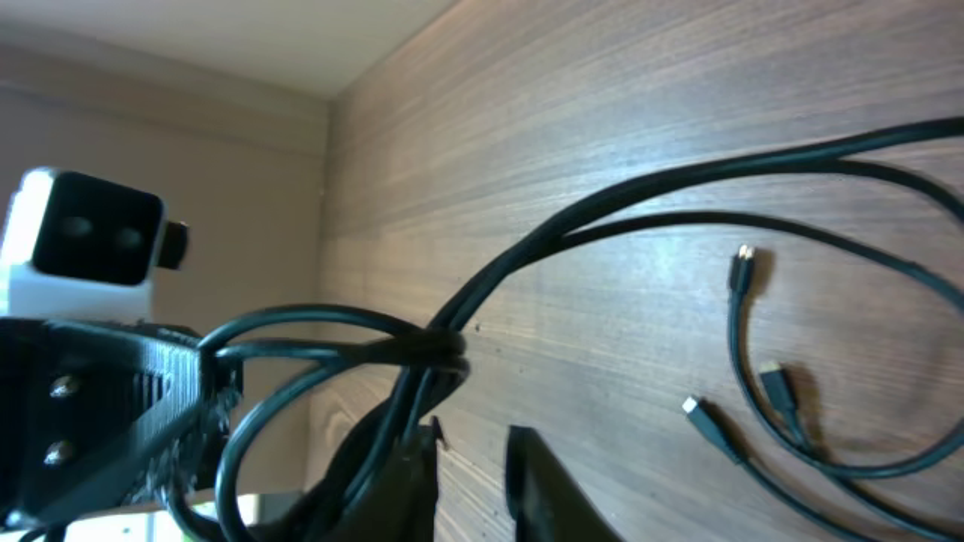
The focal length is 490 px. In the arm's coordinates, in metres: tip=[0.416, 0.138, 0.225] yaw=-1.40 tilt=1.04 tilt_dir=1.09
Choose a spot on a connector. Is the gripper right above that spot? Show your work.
Connector: at (711, 428)
Where the gripper would land: (869, 380)
Gap right in the picture ~ -0.080 m
Gap up in the picture ~ -0.035 m
Picture right, in the arm's axes = (cos(yaw), sin(yaw)) = (cos(-1.40), sin(-1.40)) = (0.170, -0.985)
Picture up, in the arm's axes = (-sin(yaw), cos(yaw)) = (0.985, 0.170)
Move = gap right * picture right + gap up * picture up = -0.080 * (0.170, -0.985) + (-0.035) * (0.985, 0.170) = (-0.048, 0.073) m
Target = tip + move = (0.416, 0.138) + (-0.048, 0.073) = (0.368, 0.211) m
Distance to move = sqrt((-0.048)**2 + 0.073**2) = 0.087 m
Lined up (within 0.02 m)? 0.087 >= 0.02, so no
